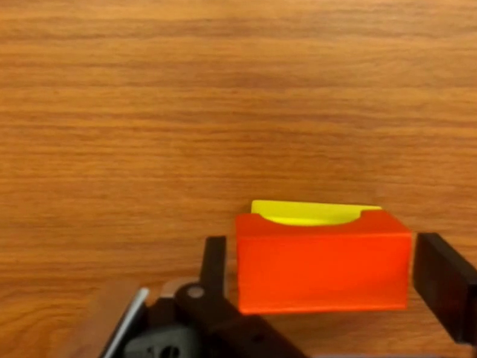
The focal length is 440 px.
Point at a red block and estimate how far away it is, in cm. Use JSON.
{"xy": [324, 271], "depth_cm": 15.4}
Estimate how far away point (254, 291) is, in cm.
15.5
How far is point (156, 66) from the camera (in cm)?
19.6
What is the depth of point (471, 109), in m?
0.203
